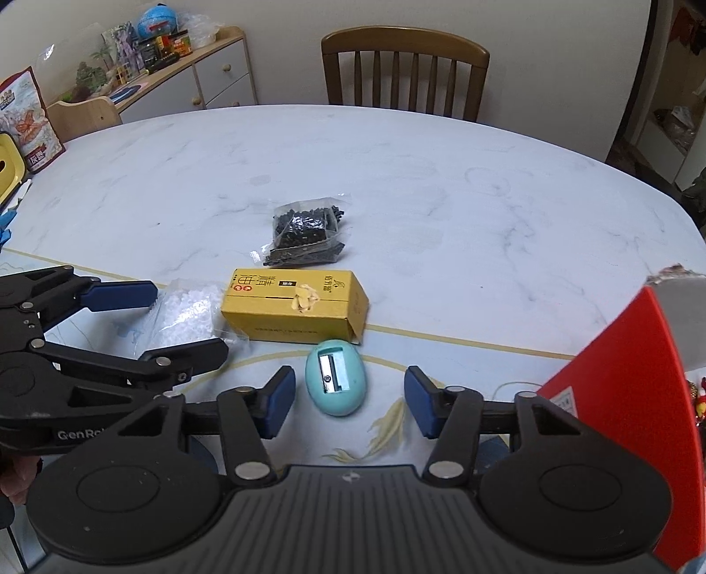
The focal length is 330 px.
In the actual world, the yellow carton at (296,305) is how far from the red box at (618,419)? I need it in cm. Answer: They're about 15.5 cm apart.
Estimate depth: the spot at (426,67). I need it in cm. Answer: It's 74.5 cm away.
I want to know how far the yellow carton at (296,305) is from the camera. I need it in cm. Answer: Approximately 16.8 cm.
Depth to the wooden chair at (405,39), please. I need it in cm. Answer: It's 66.7 cm away.
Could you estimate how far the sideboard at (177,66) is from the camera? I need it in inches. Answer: 23.5 in.
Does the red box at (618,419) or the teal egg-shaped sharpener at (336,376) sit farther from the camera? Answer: Probably the teal egg-shaped sharpener.
